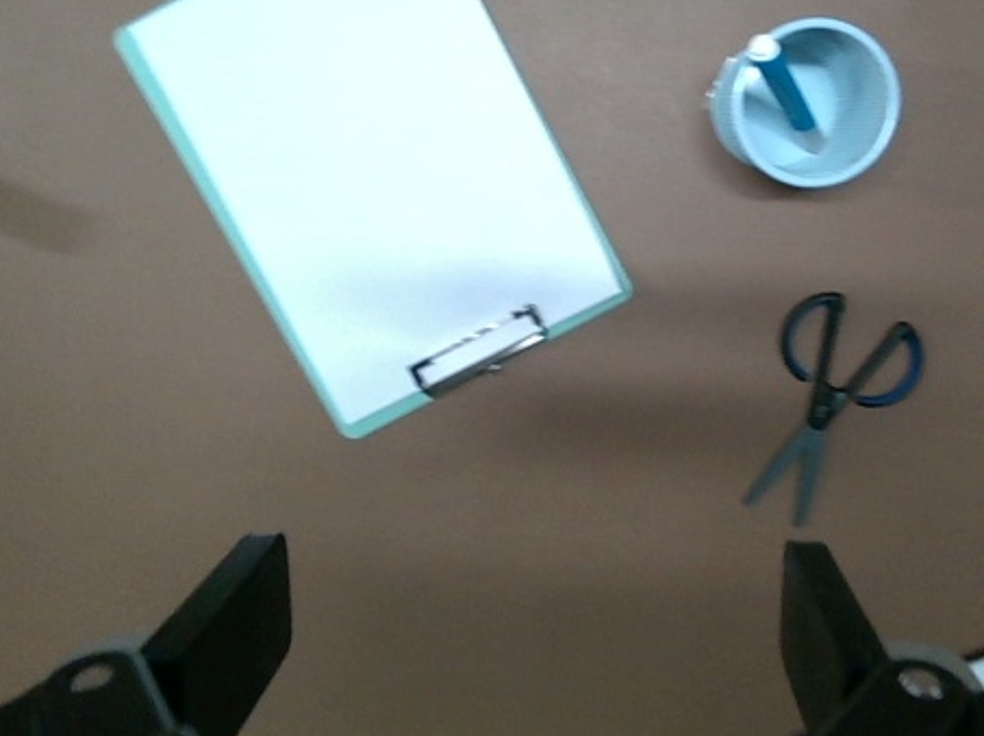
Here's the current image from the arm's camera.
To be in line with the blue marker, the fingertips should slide 9.8 cm right.
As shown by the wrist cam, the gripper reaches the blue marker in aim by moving up.
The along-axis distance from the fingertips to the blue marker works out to 28.4 cm.
